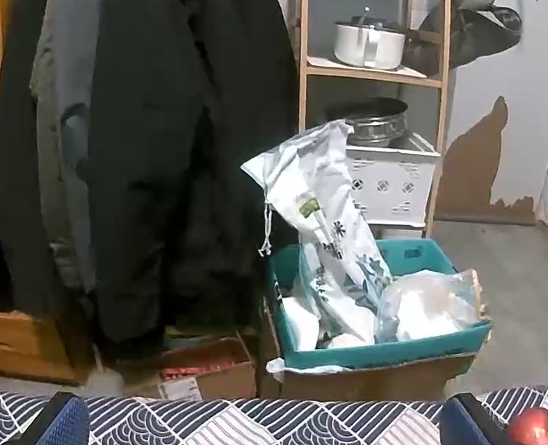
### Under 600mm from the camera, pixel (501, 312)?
No

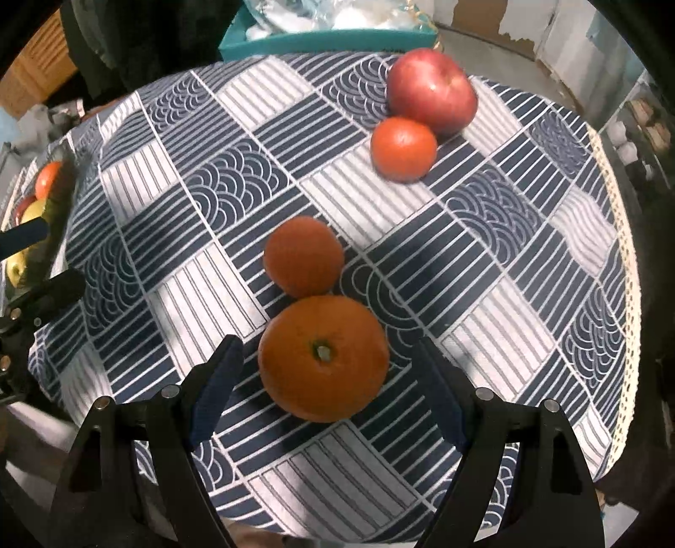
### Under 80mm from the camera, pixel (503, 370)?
No

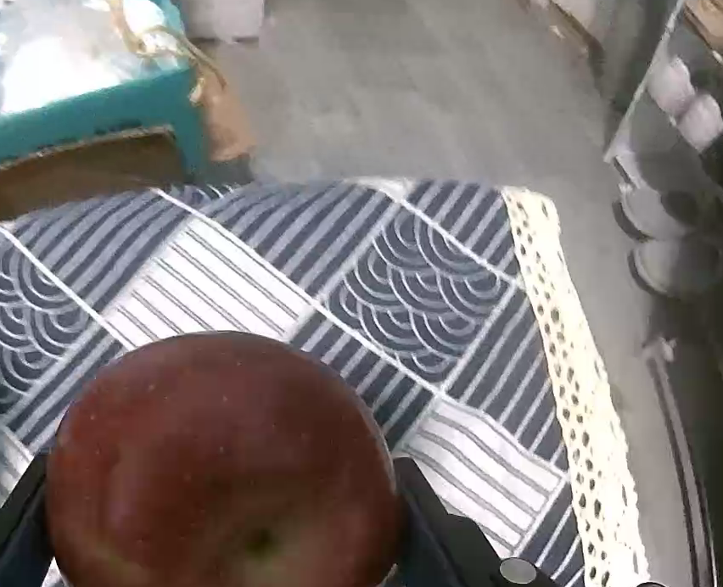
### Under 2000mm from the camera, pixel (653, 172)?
Yes

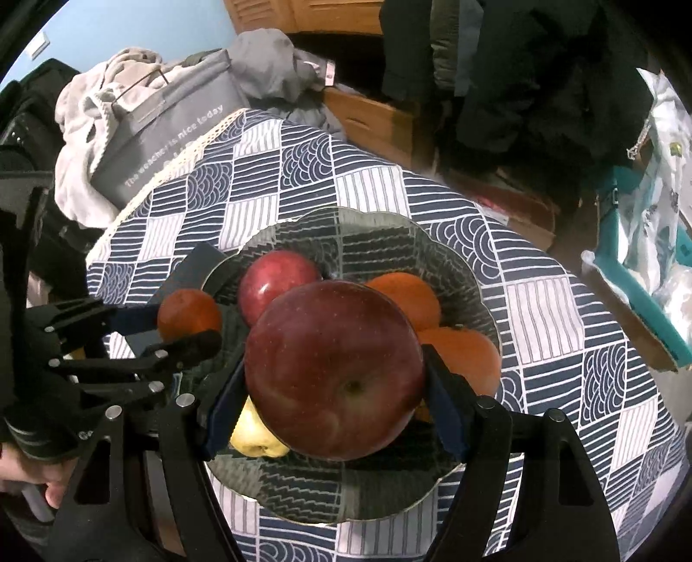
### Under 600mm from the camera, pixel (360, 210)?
Yes

